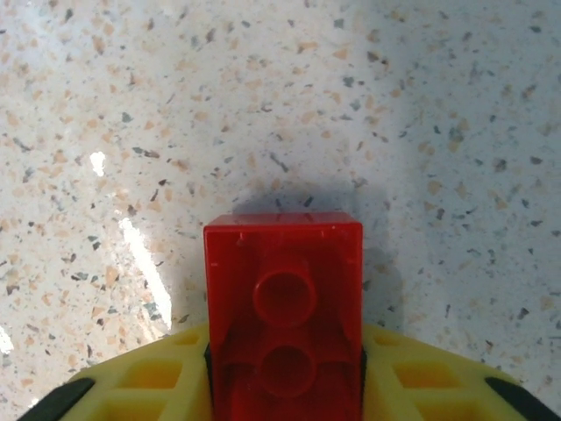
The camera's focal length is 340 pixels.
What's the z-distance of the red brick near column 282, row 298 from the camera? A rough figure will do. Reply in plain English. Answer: 7 cm or so.
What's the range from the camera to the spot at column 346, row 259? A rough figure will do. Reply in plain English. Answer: It's about 7 cm away.
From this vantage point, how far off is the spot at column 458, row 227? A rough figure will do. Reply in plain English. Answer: Approximately 9 cm.
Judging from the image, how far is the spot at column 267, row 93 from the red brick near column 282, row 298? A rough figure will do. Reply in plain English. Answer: About 5 cm apart.
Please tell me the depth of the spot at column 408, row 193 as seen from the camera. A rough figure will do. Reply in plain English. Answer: Looks like 9 cm.
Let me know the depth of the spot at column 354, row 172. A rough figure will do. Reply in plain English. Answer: Its depth is about 9 cm.
